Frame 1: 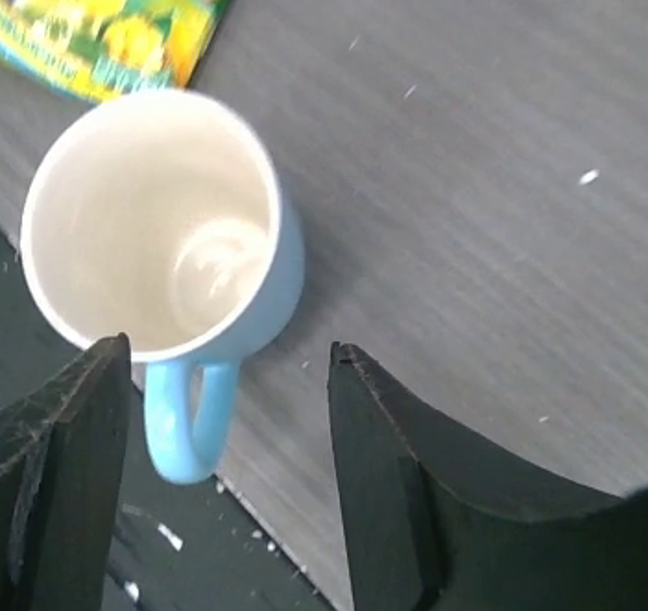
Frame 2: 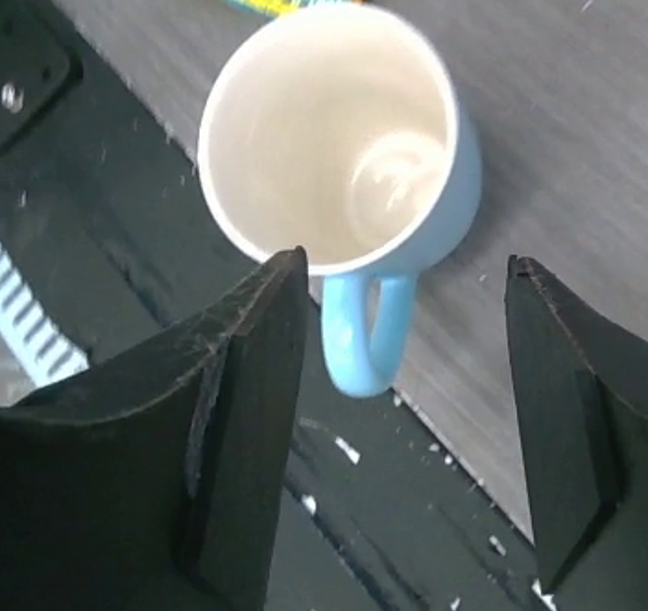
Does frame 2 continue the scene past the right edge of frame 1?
no
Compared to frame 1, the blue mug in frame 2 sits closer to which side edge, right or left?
right
